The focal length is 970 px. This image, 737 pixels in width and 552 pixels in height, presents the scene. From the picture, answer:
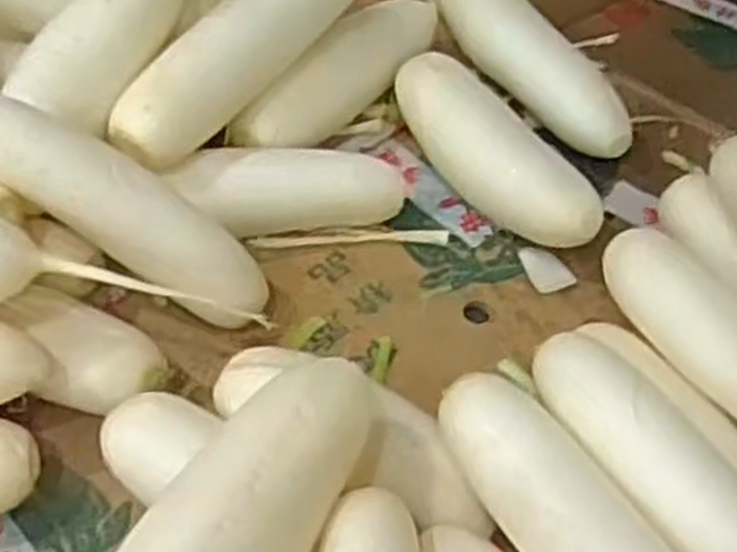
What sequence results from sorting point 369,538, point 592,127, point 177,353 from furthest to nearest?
point 592,127, point 177,353, point 369,538

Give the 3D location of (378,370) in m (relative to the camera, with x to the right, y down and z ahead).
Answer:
(0.007, 0.064, 0.668)

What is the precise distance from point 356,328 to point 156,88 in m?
0.212

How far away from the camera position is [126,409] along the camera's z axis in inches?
23.05

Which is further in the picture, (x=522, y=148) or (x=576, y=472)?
(x=522, y=148)

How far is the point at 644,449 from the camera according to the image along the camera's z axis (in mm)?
506

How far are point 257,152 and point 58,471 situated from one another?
0.834 feet

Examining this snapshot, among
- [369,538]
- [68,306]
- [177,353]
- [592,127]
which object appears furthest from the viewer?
[592,127]

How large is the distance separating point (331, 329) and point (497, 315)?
11.9 cm

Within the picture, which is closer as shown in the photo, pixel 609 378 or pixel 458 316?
pixel 609 378

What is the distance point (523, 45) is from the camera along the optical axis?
805 millimetres

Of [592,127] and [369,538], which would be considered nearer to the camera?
[369,538]

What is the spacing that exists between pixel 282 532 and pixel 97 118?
0.335 m

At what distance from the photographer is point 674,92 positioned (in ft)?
2.847

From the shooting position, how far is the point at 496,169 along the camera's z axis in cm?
70.8

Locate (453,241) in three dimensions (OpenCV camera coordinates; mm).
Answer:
(66, -26, 749)

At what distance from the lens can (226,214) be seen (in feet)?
2.279

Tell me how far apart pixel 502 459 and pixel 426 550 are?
0.201 feet

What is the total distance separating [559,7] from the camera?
36.78 inches

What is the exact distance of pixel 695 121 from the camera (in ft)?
2.674

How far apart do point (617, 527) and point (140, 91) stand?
418 millimetres

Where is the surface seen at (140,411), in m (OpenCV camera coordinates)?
(-0.132, 0.079, 0.582)

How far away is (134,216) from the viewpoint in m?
0.626
